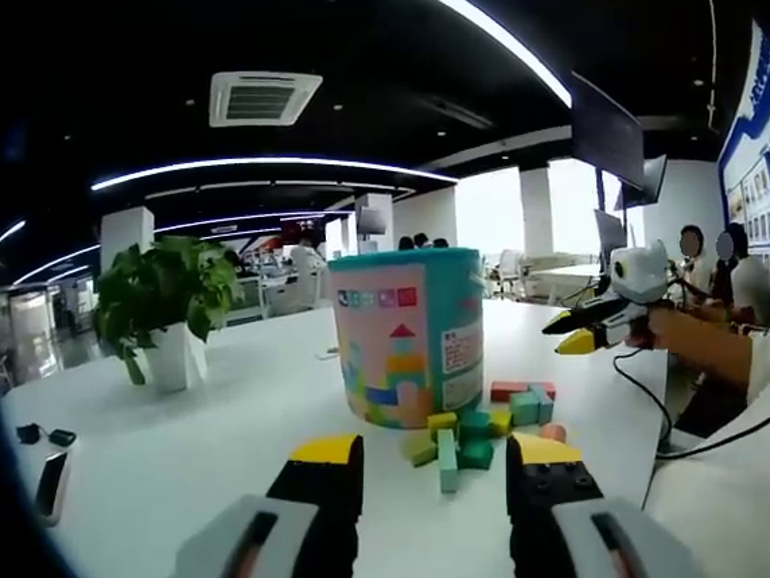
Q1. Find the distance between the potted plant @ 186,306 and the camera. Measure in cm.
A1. about 36.5 cm

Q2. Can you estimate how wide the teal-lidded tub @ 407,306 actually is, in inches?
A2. about 6.6 in

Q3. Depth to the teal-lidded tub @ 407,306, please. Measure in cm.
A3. about 28.7 cm

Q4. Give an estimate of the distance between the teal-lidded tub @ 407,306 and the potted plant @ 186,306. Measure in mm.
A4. about 410 mm

